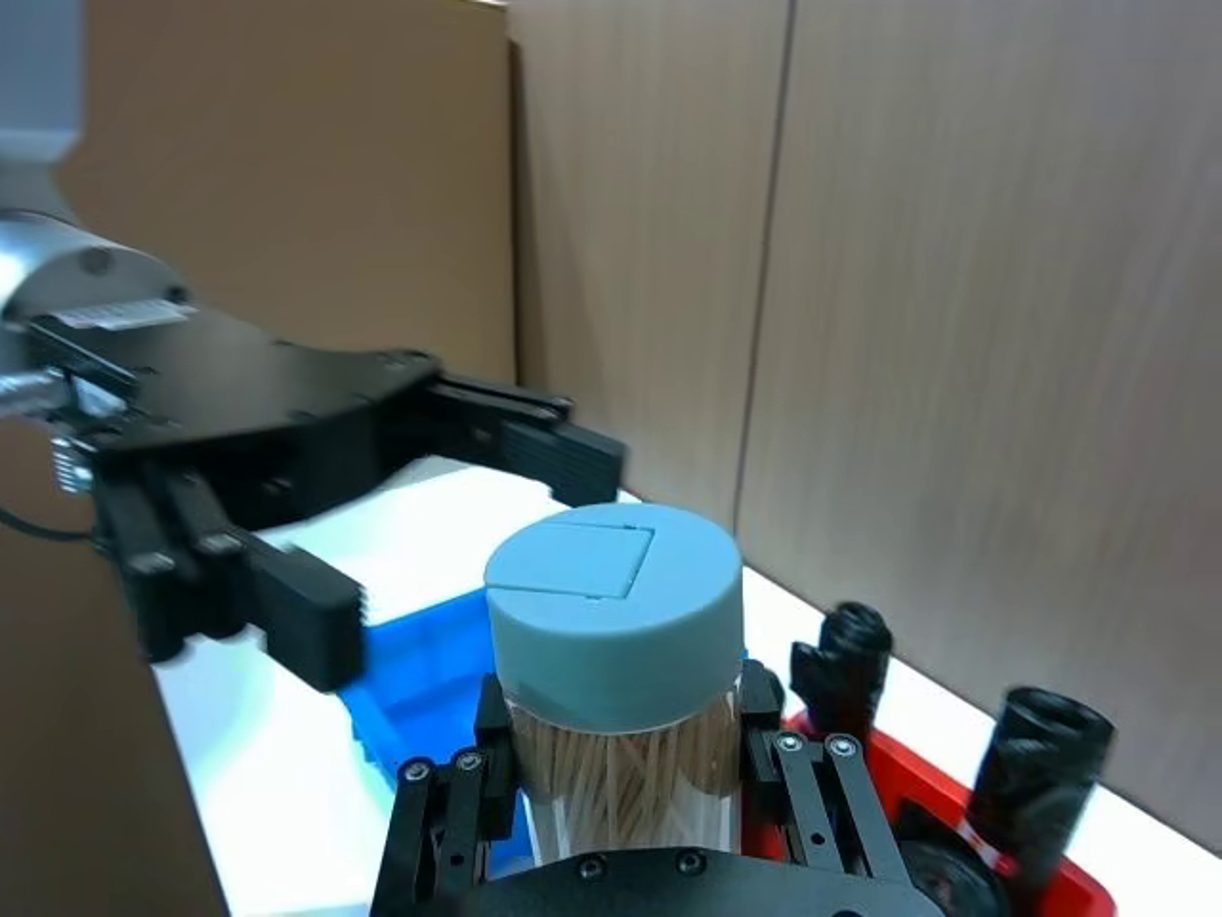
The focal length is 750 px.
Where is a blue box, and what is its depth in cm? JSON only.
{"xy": [413, 702], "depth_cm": 54.4}
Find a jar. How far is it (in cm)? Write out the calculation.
Location: (617, 597)
Edges: (504, 689), (737, 673)
Size in pixels = √((737 - 504)² + (689 - 673)²) = 234 px
Physical size ≈ 4.0 cm
Depth = focal length × physical size / size in pixels = 750 × 4.0 / 234 = 12.8 cm
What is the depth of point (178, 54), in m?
0.645
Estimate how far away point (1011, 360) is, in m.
0.481
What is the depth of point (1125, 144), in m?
0.404
